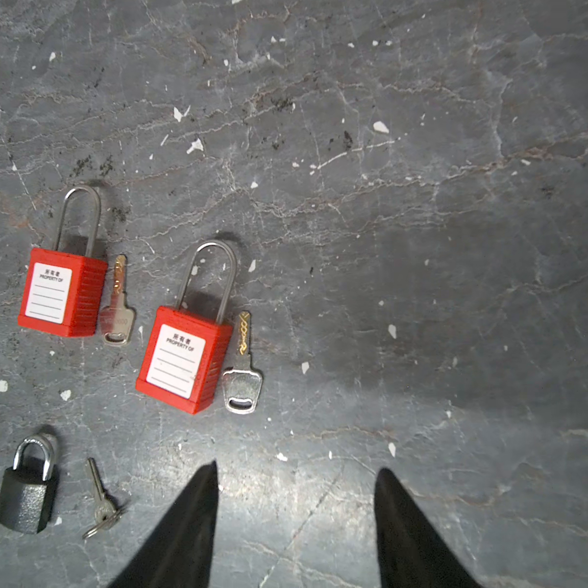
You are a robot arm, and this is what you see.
**Question:** Nudging the black padlock at (25, 498) sideways with fingers on its left side in the camera's view: toward the gripper or away from the gripper?
**Answer:** Toward the gripper

**Question:** Scanning the photo bottom row first and moving up, which gets encountered later, the red padlocks at (61, 292) or the black padlock at (25, 498)?
**Answer:** The red padlocks

